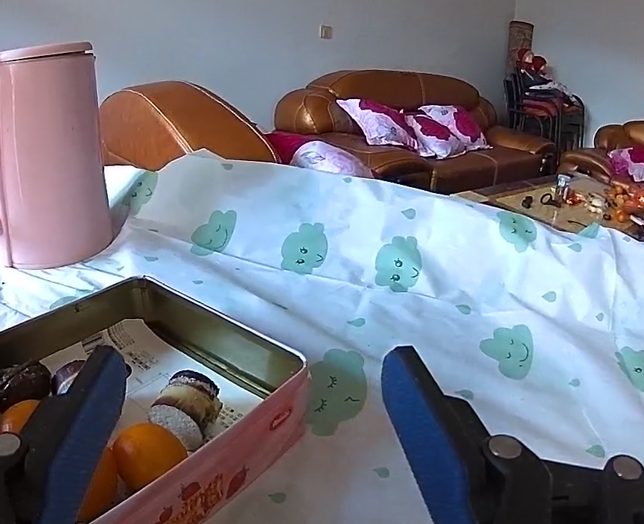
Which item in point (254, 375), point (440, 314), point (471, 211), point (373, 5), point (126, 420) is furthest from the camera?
point (373, 5)

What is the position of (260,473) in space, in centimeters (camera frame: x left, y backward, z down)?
(2.9, -21.9, 11.0)

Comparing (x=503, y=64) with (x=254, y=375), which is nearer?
(x=254, y=375)

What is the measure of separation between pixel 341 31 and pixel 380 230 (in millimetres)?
2871

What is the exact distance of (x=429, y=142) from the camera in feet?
8.673

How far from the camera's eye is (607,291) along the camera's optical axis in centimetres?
37.0

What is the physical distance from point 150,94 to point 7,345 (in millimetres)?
1340

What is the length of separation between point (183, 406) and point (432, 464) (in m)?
0.159

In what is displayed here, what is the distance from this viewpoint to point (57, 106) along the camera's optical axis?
1.132ft

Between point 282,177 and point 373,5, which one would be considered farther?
point 373,5

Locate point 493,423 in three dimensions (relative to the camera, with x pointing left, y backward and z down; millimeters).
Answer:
(-110, -259, 100)

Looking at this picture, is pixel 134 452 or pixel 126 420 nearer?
pixel 134 452

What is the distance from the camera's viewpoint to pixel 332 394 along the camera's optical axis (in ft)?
0.907

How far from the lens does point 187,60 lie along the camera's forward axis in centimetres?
231.3

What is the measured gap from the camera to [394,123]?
2498 mm

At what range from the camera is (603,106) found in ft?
11.670

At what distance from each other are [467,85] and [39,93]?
3.688m

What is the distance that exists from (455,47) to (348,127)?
182.6cm

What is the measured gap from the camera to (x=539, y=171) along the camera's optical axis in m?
3.159

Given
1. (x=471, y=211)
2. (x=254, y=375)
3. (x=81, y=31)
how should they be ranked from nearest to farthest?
(x=254, y=375) → (x=471, y=211) → (x=81, y=31)

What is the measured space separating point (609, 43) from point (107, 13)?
417.5cm

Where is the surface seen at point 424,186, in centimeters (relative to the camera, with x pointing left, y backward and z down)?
(-56.0, -240.2, -39.5)

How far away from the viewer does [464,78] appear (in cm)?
375.2
